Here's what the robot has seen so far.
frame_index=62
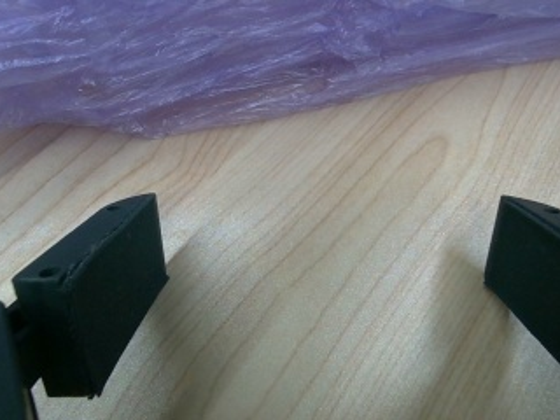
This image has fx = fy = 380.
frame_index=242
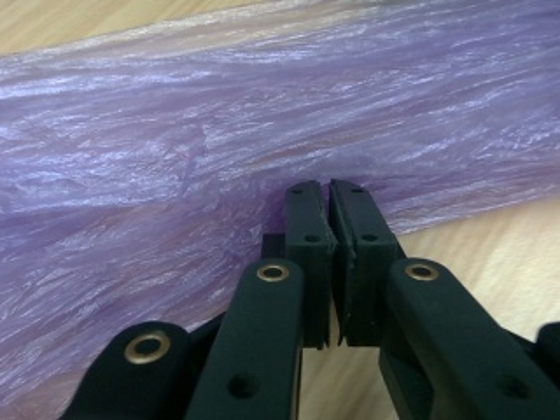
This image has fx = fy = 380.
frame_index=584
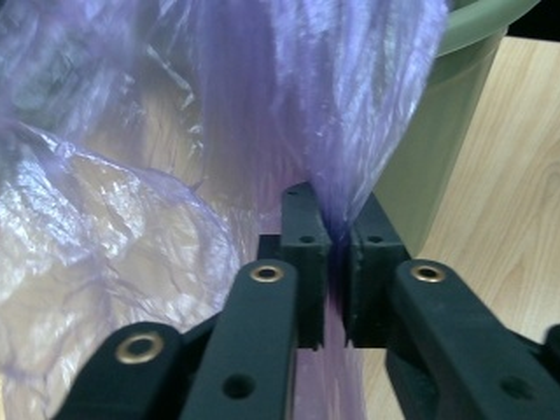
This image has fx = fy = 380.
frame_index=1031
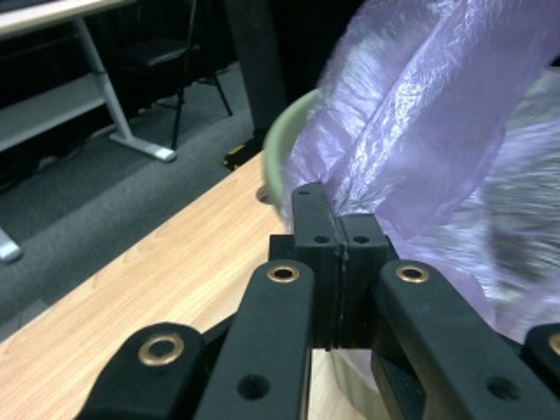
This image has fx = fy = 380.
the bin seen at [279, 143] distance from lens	213 mm
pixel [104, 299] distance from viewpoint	397 mm
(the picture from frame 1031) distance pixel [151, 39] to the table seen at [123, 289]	2084 mm
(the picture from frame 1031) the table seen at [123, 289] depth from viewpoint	405 mm
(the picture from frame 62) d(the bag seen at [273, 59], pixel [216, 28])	25 mm
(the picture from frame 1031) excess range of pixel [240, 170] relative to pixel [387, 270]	484 mm
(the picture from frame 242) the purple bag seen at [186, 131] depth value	123 mm
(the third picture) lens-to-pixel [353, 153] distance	96 mm
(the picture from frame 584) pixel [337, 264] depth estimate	89 mm
